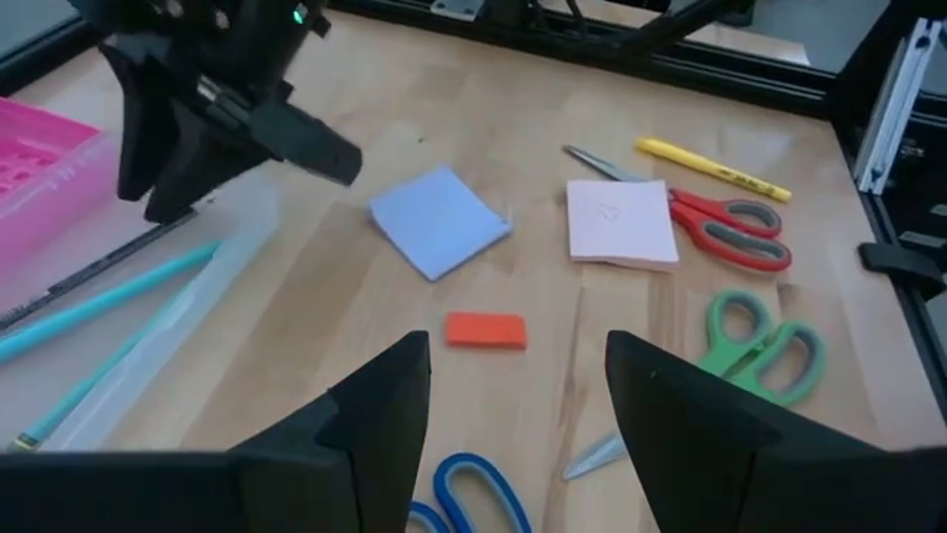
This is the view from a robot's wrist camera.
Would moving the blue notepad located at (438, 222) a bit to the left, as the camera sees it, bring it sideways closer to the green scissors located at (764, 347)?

No.

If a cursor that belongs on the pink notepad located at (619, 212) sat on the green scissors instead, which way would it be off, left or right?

Right.

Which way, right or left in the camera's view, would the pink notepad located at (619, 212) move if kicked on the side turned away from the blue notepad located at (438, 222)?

Left.

